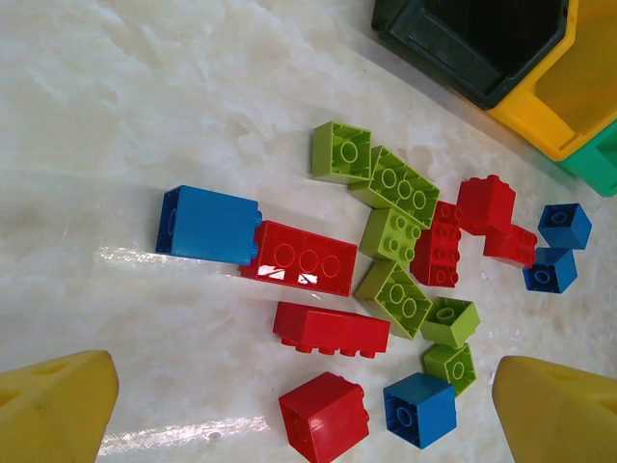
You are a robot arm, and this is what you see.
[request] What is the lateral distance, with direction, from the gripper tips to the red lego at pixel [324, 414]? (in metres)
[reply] 0.011 m right
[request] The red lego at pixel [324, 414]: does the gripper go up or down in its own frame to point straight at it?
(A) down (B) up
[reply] (A)
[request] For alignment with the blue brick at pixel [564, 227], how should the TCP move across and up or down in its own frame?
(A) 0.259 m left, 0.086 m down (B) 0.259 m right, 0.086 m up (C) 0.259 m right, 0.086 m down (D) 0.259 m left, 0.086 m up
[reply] (C)
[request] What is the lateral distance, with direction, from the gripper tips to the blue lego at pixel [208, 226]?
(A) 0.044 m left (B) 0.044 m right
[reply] (A)
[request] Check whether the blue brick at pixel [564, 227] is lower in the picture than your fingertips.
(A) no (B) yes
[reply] (A)
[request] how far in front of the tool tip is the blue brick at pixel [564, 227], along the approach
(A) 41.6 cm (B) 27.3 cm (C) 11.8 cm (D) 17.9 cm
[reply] (B)
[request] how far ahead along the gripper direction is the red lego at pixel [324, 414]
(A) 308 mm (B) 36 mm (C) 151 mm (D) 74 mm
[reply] (D)
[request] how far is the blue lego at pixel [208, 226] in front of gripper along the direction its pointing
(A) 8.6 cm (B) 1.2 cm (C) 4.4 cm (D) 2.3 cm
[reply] (A)
